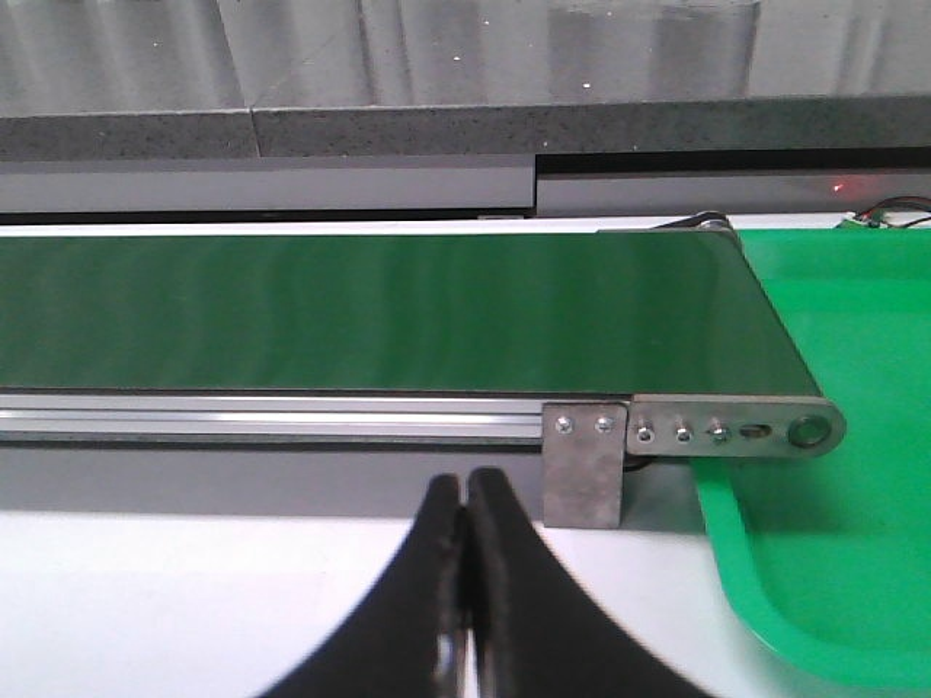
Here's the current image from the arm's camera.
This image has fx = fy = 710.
(1) From where the fingers are now, what move reaches the green tray at (822, 541)? Give all three directions.
(A) right: 5.7 in, then down: 4.6 in, then forward: 6.0 in (B) left: 5.7 in, then down: 4.6 in, then forward: 6.0 in (C) left: 5.7 in, then up: 4.6 in, then forward: 6.0 in (D) right: 5.7 in, then up: 4.6 in, then forward: 6.0 in
Solution: (A) right: 5.7 in, then down: 4.6 in, then forward: 6.0 in
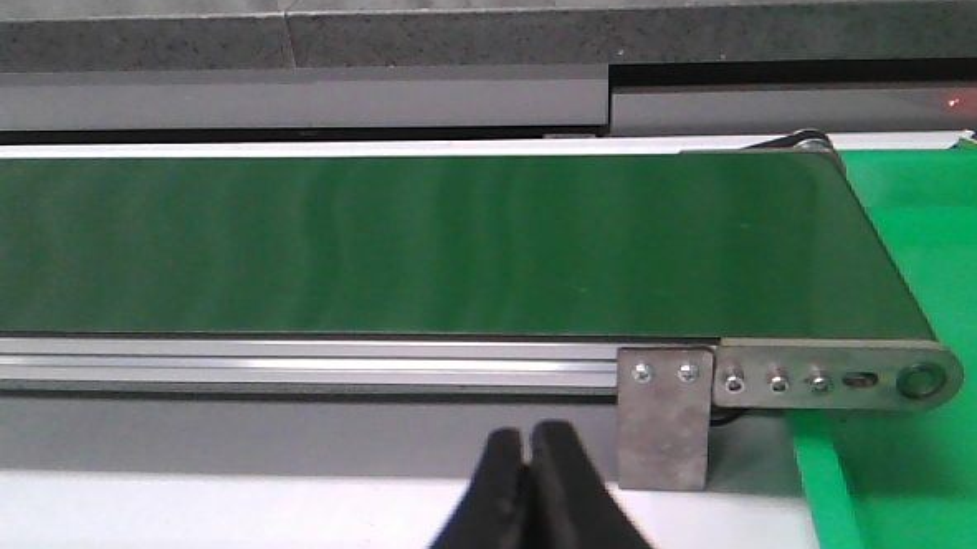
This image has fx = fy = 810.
(2) From where the fingers are now, what move reaches the green tray at (934, 505)? Give all three directions.
(A) right: 5.7 in, then down: 4.5 in, then forward: 6.0 in (B) left: 5.7 in, then up: 4.5 in, then forward: 6.0 in (C) right: 5.7 in, then up: 4.5 in, then forward: 6.0 in (D) left: 5.7 in, then down: 4.5 in, then forward: 6.0 in
Solution: (A) right: 5.7 in, then down: 4.5 in, then forward: 6.0 in
